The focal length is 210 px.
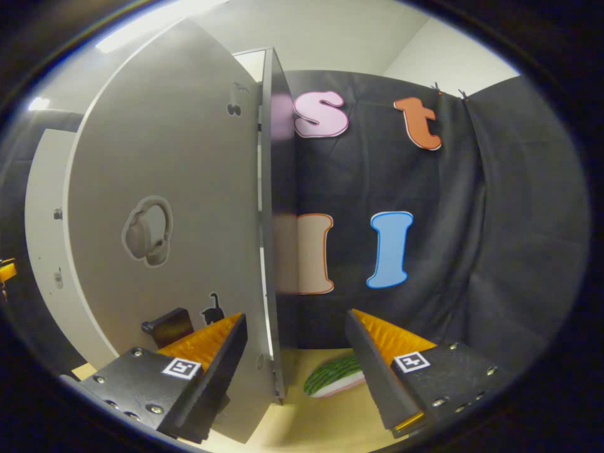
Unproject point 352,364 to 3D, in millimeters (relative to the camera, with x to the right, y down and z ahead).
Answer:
(172, 501, 492)

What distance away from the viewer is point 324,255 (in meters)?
0.686

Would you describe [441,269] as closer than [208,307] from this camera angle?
No

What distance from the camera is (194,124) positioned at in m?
0.147

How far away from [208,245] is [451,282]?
0.936 metres

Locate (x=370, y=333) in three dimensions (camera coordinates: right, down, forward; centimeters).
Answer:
(4.4, 7.5, 10.5)

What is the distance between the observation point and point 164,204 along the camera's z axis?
0.410 feet

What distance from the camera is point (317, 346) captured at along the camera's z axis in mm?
729

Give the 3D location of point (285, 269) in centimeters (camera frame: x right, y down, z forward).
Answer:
(-3.4, 10.0, 40.4)

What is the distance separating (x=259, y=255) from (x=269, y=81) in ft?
1.177

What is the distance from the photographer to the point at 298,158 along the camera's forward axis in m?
0.650

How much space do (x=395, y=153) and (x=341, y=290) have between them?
0.602m

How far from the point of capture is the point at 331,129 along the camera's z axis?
636 mm

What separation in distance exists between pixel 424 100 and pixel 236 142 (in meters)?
0.900

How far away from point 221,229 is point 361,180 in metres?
0.566

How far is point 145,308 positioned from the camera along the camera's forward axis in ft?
0.309

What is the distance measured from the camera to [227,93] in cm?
19.2

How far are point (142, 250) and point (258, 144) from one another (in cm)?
25.3

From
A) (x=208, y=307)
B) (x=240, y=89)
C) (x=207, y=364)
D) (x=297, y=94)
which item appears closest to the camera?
(x=207, y=364)

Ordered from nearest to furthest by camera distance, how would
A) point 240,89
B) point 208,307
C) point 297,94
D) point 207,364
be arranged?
point 207,364 < point 208,307 < point 240,89 < point 297,94

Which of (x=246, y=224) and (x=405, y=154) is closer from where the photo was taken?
(x=246, y=224)

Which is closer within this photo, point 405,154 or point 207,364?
point 207,364

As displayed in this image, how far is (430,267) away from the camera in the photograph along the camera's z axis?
0.677 meters
